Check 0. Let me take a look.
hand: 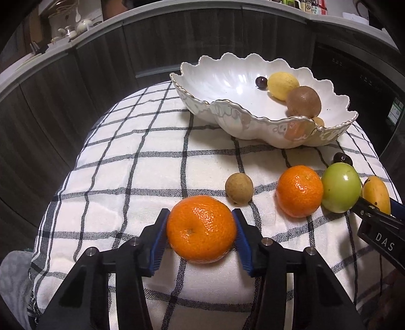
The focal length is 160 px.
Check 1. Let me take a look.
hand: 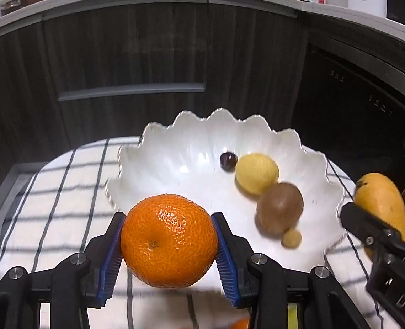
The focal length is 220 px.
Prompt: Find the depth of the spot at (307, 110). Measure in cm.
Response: Looks like 79.4 centimeters.

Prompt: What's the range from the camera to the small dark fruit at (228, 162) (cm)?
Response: The camera is 32.7 centimeters from the small dark fruit at (228, 162).

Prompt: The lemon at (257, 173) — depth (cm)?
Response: Looks like 27.7 centimeters.

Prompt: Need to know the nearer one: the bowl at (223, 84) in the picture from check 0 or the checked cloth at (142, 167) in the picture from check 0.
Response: The checked cloth is closer to the camera.

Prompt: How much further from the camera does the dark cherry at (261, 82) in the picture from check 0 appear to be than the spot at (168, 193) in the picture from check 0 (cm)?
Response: 10.7 centimeters more distance.

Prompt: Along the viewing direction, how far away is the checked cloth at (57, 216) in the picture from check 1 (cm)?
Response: I'd estimate 24.6 centimeters.

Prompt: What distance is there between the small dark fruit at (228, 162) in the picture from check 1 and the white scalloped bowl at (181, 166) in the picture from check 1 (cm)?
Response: Straight line: 7.1 centimeters.

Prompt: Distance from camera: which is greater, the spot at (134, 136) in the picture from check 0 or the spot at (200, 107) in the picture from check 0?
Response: That would be the spot at (134, 136) in the picture from check 0.

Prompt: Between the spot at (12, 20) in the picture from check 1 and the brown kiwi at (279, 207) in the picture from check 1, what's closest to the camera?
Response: The brown kiwi at (279, 207) in the picture from check 1 is in front.

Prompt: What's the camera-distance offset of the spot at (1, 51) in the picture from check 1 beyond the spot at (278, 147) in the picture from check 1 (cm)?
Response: About 16.0 centimeters.

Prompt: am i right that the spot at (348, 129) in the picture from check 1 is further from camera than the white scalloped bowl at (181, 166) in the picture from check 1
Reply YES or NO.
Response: YES

